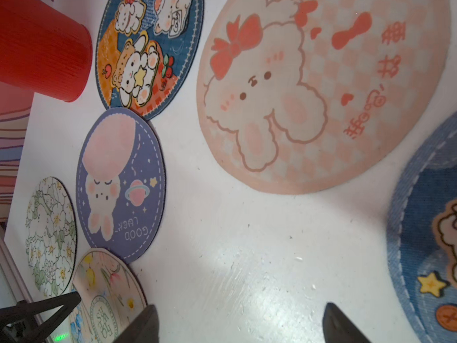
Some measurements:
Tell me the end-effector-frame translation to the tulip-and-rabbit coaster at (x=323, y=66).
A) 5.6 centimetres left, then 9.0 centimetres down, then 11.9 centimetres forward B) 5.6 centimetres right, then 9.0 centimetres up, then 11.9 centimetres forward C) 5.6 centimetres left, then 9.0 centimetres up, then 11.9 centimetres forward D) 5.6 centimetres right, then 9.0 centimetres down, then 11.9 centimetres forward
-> B) 5.6 centimetres right, then 9.0 centimetres up, then 11.9 centimetres forward
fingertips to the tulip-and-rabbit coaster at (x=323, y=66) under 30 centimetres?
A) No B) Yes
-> B) Yes
